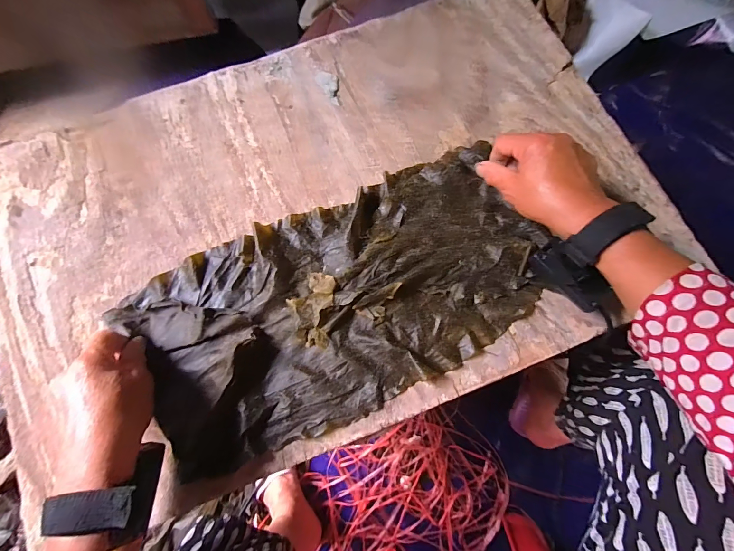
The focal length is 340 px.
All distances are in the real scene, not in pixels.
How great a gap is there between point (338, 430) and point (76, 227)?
361 millimetres

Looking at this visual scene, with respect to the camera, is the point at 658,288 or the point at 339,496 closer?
the point at 658,288

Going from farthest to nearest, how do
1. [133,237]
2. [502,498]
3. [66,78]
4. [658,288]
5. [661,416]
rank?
[66,78] → [502,498] → [133,237] → [661,416] → [658,288]

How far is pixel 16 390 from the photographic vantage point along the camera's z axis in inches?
13.43

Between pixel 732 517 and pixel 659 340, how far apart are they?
137mm

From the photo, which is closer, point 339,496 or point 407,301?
point 407,301

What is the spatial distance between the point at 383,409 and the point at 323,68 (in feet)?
1.311

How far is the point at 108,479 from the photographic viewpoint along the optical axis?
234 mm

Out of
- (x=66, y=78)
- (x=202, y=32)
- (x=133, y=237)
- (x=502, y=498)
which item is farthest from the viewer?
(x=66, y=78)

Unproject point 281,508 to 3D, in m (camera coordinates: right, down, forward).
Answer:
(-0.151, 0.411, 0.606)

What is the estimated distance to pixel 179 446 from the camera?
309 millimetres

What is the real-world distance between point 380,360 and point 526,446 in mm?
542

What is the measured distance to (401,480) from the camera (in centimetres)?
65.6

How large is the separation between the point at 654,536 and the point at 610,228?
0.851 feet

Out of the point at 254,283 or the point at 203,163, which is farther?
the point at 203,163

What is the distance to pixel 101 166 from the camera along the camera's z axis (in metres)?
0.398

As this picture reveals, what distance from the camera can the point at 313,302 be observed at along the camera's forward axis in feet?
1.125

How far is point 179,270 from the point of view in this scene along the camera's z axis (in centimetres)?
36.2

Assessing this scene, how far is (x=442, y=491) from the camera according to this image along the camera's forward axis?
0.646 meters

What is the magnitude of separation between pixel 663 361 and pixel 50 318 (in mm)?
559

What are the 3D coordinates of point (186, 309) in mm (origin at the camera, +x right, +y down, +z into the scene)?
(-179, 34, 341)

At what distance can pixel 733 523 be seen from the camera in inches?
9.74

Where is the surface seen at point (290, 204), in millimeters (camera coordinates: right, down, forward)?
(-84, -79, 379)
